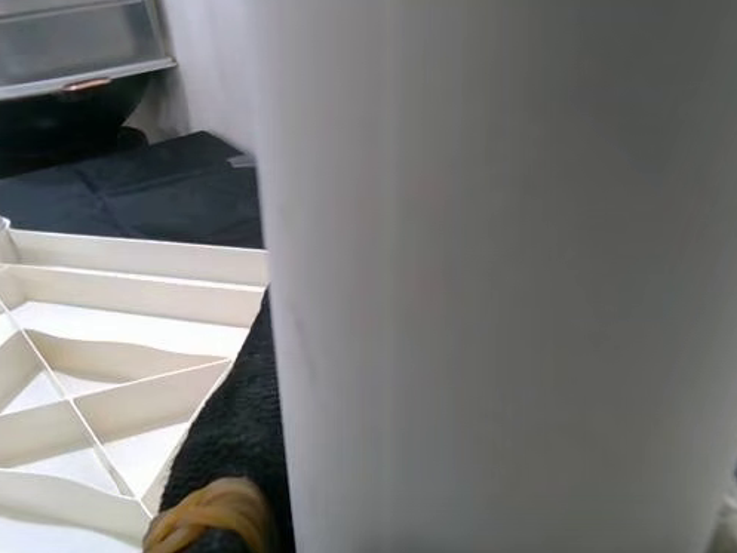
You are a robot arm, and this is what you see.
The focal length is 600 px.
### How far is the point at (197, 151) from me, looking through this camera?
889 millimeters

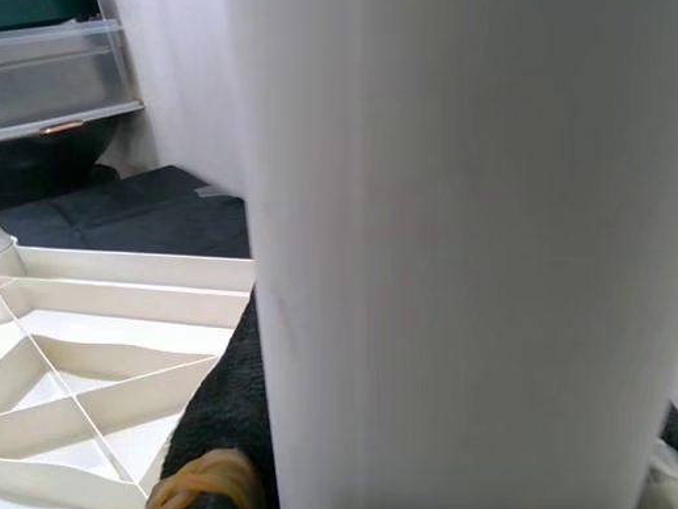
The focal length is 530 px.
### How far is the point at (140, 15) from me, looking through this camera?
841 millimeters

